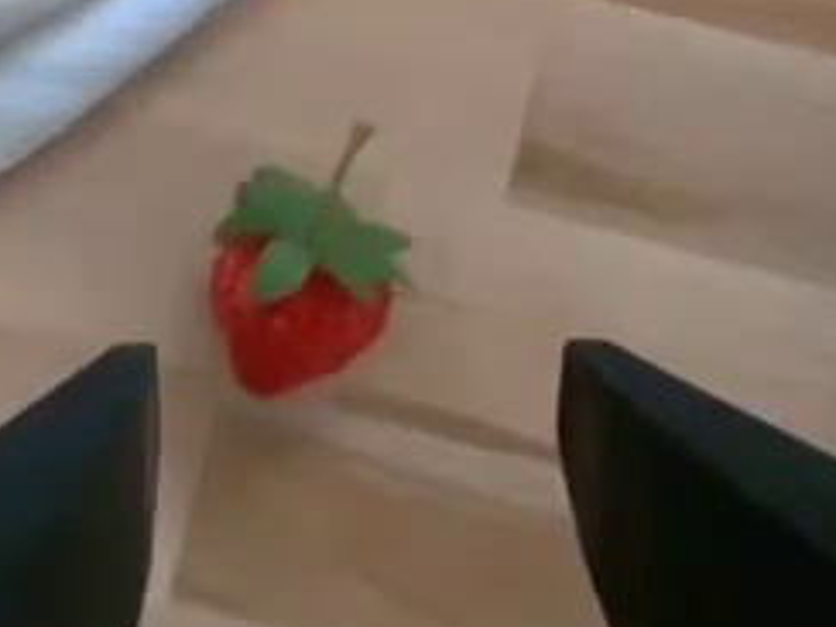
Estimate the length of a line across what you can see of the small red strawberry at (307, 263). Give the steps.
True size ~ 3.9 cm
Endpoints: (276, 170), (342, 368)
Size in pixels = sqrt((342 - 276)**2 + (368 - 170)**2) = 209 px
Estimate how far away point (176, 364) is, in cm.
21.6
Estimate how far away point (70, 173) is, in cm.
21.8
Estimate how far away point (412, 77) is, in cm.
21.9
